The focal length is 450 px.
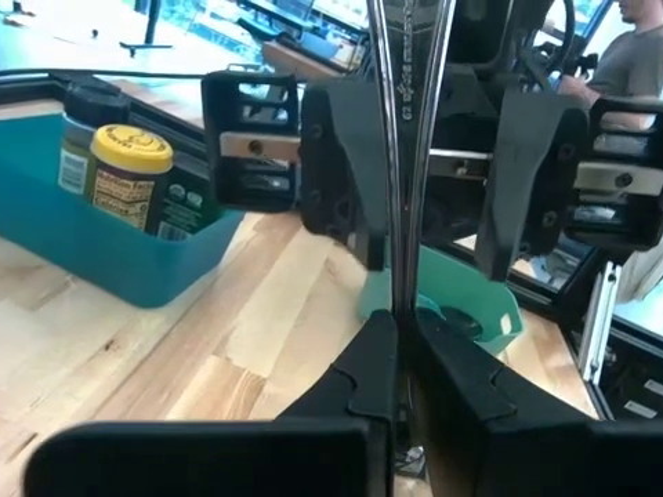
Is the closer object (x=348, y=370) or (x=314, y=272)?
(x=348, y=370)

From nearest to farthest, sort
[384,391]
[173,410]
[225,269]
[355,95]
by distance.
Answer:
1. [384,391]
2. [355,95]
3. [173,410]
4. [225,269]

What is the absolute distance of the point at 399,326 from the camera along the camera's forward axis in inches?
3.76

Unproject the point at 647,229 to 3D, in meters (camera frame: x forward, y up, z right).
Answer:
(0.169, 0.007, 0.126)

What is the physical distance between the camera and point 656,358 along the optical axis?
1.853ft

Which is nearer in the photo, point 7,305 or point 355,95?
point 355,95

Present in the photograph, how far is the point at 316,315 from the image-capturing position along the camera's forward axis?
16.15 inches

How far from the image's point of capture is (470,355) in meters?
0.078

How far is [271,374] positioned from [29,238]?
202 millimetres

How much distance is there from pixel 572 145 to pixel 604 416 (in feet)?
1.337

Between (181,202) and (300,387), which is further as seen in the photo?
(181,202)

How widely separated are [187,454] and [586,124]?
158 millimetres

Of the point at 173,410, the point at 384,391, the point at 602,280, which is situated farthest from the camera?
the point at 602,280

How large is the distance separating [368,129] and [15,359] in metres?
0.253

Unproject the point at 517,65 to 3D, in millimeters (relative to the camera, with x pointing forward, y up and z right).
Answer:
(180, 76, 77)

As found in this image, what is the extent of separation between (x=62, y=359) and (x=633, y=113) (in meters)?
0.320

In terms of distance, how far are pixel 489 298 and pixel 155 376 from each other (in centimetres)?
33.3

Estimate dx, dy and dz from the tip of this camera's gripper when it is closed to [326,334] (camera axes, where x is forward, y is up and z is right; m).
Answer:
(0.283, -0.055, -0.022)

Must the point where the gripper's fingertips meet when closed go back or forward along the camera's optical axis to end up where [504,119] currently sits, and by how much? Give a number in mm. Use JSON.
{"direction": "forward", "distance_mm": 35}

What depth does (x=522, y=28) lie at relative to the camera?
17.3 cm

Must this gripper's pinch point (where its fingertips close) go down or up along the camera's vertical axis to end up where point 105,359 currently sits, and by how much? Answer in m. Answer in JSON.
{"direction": "down", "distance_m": 0.050}

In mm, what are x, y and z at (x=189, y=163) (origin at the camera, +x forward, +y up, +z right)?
(374, 69, -114)

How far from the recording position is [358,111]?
0.487 ft

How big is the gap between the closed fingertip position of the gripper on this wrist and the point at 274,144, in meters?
0.102

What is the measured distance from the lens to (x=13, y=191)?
0.324m

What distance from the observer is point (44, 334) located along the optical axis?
29.1cm

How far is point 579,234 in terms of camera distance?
17.8 cm
